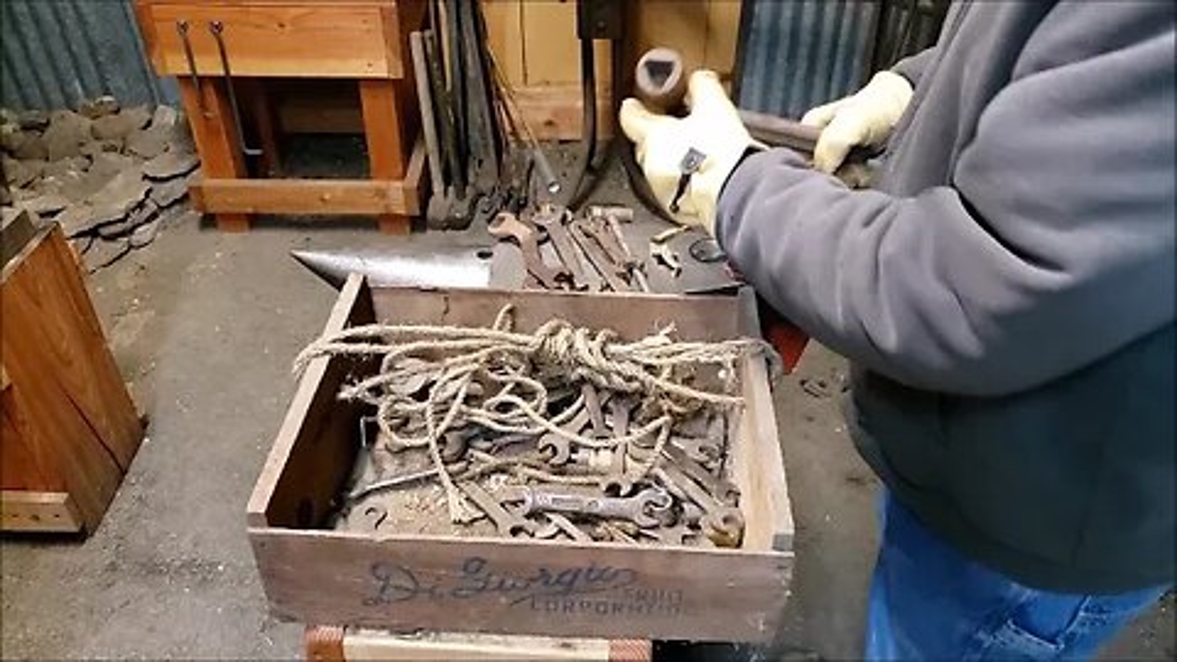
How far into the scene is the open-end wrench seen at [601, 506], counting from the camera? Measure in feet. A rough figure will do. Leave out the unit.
5
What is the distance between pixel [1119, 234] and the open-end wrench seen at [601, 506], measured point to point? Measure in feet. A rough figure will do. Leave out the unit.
2
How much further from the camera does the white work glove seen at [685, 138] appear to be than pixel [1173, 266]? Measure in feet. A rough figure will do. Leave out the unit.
1
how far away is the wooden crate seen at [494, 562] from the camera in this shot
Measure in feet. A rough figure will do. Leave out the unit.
4
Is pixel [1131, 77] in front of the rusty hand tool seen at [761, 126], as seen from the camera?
yes
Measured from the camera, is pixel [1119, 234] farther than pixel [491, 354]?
no
